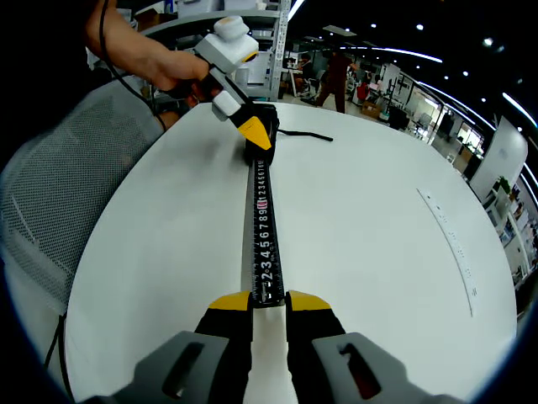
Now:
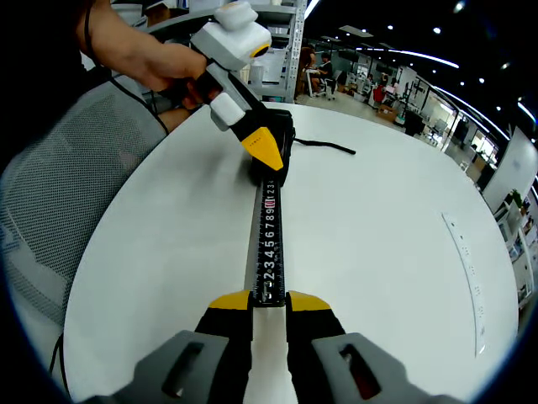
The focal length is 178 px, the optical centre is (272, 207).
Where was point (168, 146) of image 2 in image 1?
[168, 139]
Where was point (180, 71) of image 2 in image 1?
[187, 73]
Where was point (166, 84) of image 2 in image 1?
[174, 84]
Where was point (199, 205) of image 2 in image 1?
[201, 182]
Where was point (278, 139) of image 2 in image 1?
[266, 126]
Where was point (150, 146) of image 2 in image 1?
[149, 142]
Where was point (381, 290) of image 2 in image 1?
[362, 242]
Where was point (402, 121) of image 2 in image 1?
[386, 117]
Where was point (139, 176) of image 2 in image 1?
[143, 165]
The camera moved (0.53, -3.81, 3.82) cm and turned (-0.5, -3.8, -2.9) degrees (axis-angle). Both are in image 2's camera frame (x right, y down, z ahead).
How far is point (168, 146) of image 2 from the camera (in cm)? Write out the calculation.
Match in image 1: (168, 139)
Lens distortion: too large to triangulate
Depth by eye ≈ 28.3 cm
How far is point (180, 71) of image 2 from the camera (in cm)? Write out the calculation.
Match in image 1: (187, 73)
Lens distortion: too large to triangulate
Depth by eye ≈ 12.3 cm
